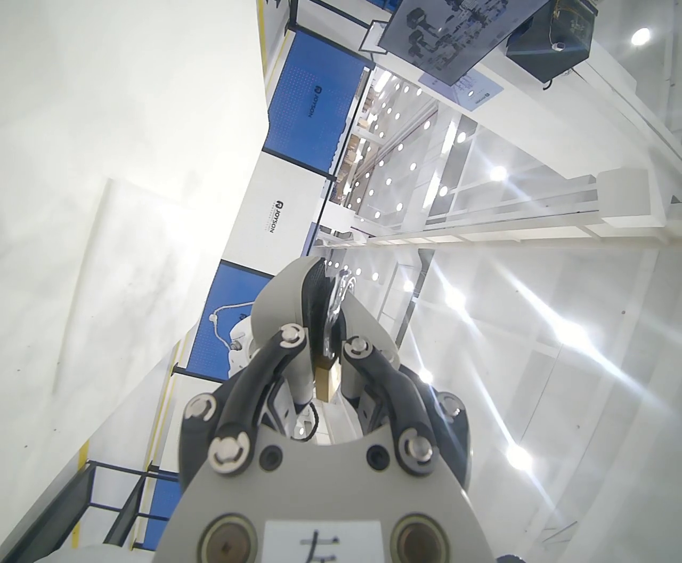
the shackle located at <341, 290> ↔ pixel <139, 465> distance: 4473 mm
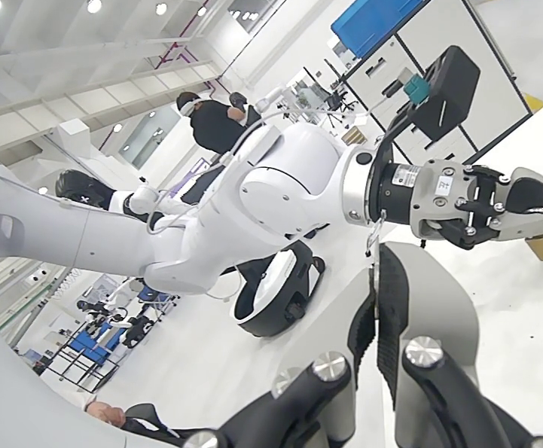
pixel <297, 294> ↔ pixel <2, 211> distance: 1865 mm
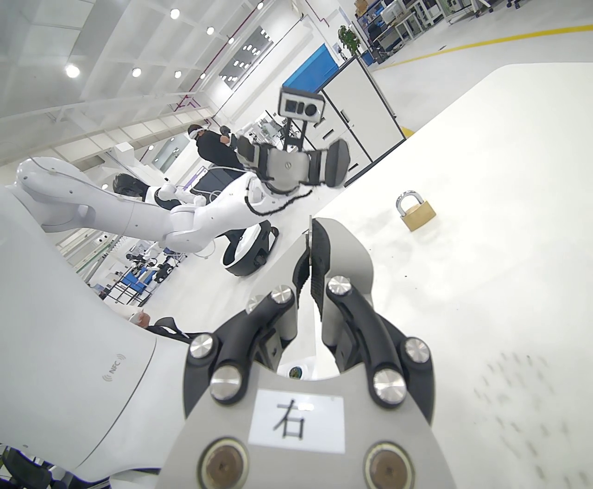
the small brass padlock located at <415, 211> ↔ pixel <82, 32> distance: 4495 mm
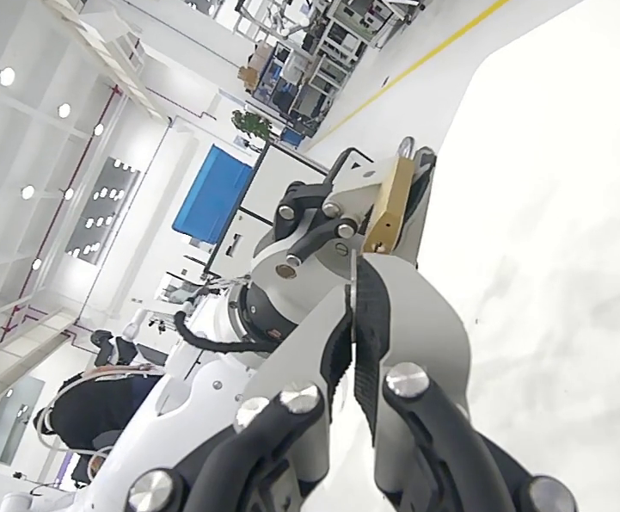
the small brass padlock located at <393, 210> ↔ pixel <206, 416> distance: 227 mm
